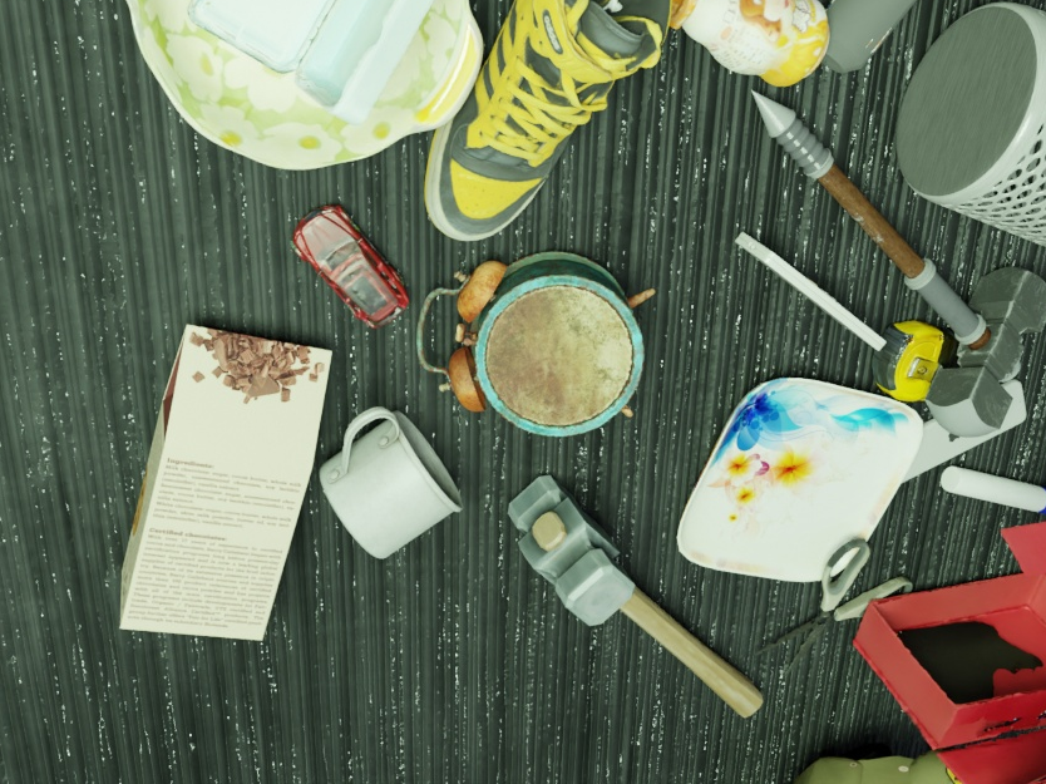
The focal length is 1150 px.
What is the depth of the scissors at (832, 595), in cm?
102.3
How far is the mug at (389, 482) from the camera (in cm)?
79.8
